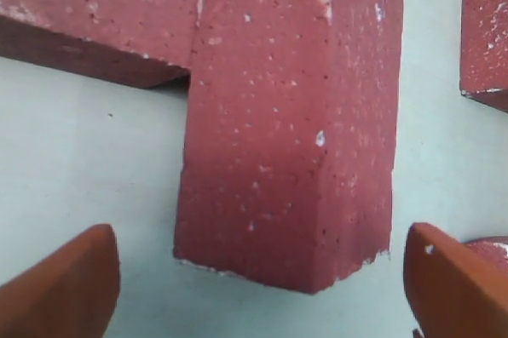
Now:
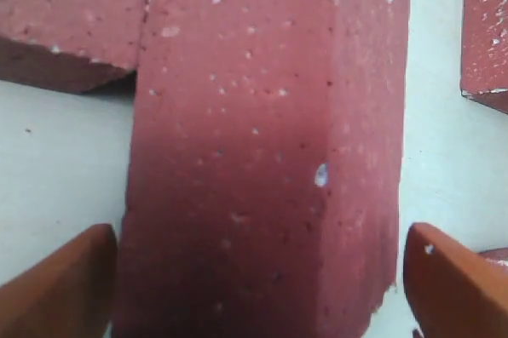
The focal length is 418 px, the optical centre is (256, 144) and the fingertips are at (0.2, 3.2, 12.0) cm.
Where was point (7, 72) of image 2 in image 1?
[100, 72]
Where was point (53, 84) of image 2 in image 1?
[128, 81]
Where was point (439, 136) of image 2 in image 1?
[439, 130]
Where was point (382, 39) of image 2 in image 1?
[371, 48]
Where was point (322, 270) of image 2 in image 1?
[320, 201]
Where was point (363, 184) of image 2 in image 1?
[355, 155]
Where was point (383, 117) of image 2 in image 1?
[374, 110]
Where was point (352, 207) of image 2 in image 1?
[345, 168]
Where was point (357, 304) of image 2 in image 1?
[349, 244]
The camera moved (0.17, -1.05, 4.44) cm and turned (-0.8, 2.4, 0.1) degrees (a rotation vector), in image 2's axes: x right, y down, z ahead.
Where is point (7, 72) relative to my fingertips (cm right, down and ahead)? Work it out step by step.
Same point in image 1: (100, 72)
Lens distortion: small
Corrected for the turn = (100, 72) rotated by (0.8, -2.4, -0.1) degrees = (79, 65)
Shift in x = 79 - 7 = 72 px
Pixels from centre = 79 - 256 = -177 px
Depth = (focal length × move right - pixels from centre × move ahead) / shift = (418 × 0.17 - (-177) × 4.44) / 72 = (71.06 - (-785.88)) / 72 = 856.94 / 72 = 11.9 cm
Right of the camera = (x - centre x) × depth / focal length = (7 - 256) × 11.9 / 418 = -7.1 cm
Down from the camera = (y - centre y) × depth / focal length = (72 - 144) × 11.9 / 418 = -2.0 cm
From the fingertips = (right, down, depth) - fingertips = (-7.1, -2.0, 11.9) - (0.2, 3.2, 12.0) = (-7.3, -5.2, -0.1) cm
Is that point where the fingertips would close? no
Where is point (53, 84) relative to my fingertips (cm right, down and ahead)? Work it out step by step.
Same point in image 1: (128, 81)
Lens distortion: small
Corrected for the turn = (128, 81) rotated by (0.8, -2.4, -0.1) degrees = (108, 74)
Shift in x = 108 - 53 = 55 px
Pixels from centre = 108 - 256 = -148 px
Depth = (focal length × move right - pixels from centre × move ahead) / shift = (418 × 0.17 - (-148) × 4.44) / 55 = (71.06 - (-657.12)) / 55 = 728.18 / 55 = 13.2 cm
Right of the camera = (x - centre x) × depth / focal length = (53 - 256) × 13.2 / 418 = -6.4 cm
Down from the camera = (y - centre y) × depth / focal length = (84 - 144) × 13.2 / 418 = -1.9 cm
From the fingertips = (right, down, depth) - fingertips = (-6.4, -1.9, 13.2) - (0.2, 3.2, 12.0) = (-6.6, -5.1, 1.2) cm
Is that point where the fingertips would close? no
